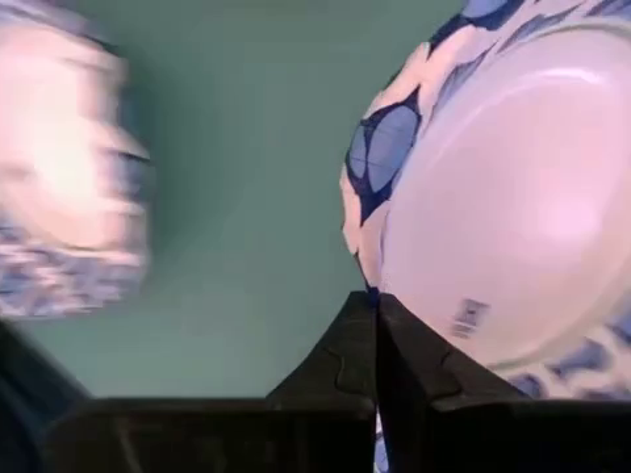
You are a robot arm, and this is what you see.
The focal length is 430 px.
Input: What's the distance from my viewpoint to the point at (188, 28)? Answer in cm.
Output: 22.9 cm
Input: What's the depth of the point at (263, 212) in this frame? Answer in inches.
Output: 9.6 in
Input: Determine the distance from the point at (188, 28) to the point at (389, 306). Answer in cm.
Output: 20.3 cm
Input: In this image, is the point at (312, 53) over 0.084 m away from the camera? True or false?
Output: true
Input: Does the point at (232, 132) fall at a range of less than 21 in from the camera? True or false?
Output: true
